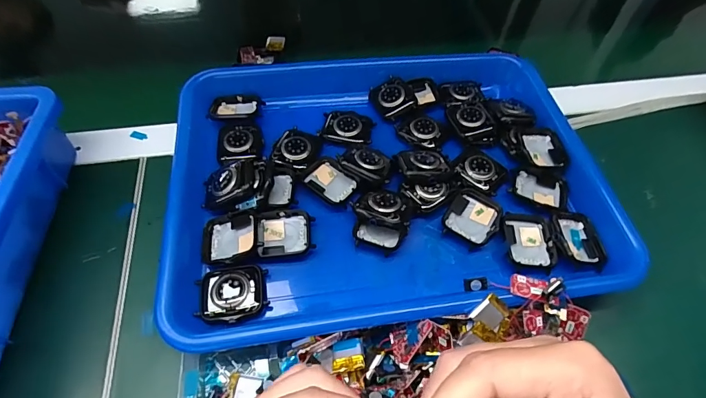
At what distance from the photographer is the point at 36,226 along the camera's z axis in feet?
0.924

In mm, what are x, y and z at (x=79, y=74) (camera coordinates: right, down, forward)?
(-917, -416, 1311)

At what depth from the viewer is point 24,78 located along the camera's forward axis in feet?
4.035

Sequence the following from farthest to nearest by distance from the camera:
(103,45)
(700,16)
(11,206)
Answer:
(103,45)
(700,16)
(11,206)

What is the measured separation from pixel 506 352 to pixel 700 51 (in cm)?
128.4

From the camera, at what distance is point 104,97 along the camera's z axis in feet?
4.522

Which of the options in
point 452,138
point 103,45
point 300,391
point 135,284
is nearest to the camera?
point 300,391

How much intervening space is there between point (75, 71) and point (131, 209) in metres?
1.305

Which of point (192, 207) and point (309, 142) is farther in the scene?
point (309, 142)

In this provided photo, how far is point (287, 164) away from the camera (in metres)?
0.317

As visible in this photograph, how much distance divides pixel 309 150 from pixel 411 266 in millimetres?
127

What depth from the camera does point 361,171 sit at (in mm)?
310

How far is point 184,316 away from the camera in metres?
0.243

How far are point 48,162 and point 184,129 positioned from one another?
10.0 centimetres

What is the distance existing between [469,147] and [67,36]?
4.717ft

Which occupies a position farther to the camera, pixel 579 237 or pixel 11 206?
pixel 579 237

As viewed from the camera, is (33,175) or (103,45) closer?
(33,175)

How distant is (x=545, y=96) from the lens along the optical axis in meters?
0.367

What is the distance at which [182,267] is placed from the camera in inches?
10.21

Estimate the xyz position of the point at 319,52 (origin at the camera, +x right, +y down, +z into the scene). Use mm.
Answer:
(-98, -429, 1148)

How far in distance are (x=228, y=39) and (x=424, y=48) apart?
1.168 metres

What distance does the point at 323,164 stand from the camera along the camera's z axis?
0.322 meters

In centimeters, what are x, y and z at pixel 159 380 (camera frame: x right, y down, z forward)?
(-12.9, 12.1, 26.2)
